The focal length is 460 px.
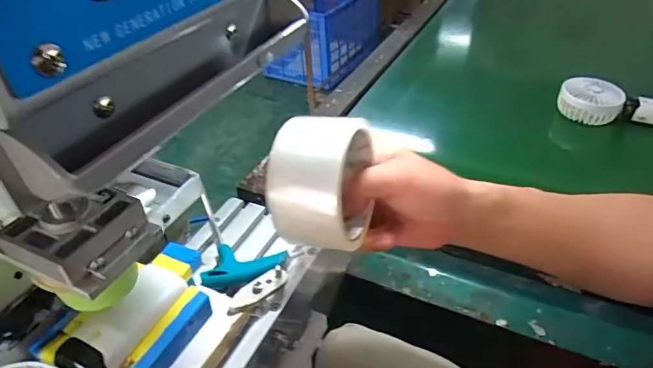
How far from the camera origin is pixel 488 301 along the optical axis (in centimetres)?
65.8

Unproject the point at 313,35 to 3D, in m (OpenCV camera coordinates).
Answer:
(-0.062, -0.696, 2.141)

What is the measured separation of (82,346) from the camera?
312 millimetres

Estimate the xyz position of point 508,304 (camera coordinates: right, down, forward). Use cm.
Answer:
(25.9, 17.1, 64.8)

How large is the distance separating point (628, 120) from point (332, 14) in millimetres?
1840

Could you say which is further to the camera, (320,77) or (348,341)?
(320,77)

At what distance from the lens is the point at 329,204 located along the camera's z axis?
0.307 m

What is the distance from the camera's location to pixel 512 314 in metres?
0.641

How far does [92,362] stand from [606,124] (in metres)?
0.759

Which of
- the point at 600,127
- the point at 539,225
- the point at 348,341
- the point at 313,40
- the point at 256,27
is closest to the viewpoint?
the point at 256,27

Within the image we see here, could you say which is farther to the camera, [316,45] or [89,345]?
[316,45]

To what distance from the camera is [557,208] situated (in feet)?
1.285

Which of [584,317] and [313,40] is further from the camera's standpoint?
[313,40]

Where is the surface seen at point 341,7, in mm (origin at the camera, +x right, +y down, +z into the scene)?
(74, -892, 2309)

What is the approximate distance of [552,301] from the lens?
2.088 ft

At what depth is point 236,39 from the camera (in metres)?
0.254

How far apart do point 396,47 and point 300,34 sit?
80.4 cm

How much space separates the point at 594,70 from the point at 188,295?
8.057 ft

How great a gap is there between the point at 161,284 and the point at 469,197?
25.0 cm

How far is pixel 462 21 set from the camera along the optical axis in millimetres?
1634

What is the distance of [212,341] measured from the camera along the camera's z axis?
35.7cm

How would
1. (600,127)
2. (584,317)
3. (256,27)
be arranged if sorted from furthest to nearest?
(600,127) > (584,317) > (256,27)

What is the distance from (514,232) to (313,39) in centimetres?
190.9
